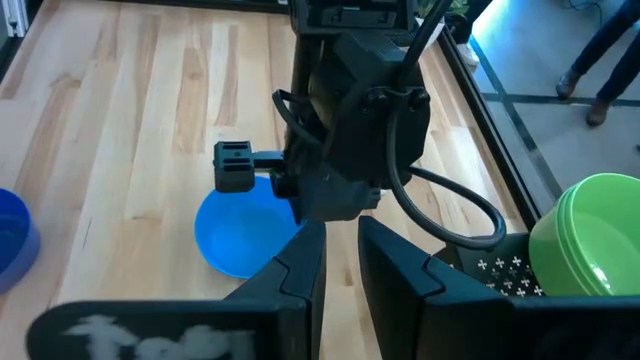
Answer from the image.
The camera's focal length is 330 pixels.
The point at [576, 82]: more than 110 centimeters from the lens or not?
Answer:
Yes
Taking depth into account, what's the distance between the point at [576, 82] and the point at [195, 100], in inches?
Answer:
95.8 inches
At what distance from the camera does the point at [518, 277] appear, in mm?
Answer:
254 millimeters
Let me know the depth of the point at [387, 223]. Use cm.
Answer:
43.2 centimeters
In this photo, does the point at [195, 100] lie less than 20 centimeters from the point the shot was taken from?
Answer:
No
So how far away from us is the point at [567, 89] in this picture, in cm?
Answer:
203.0 centimeters
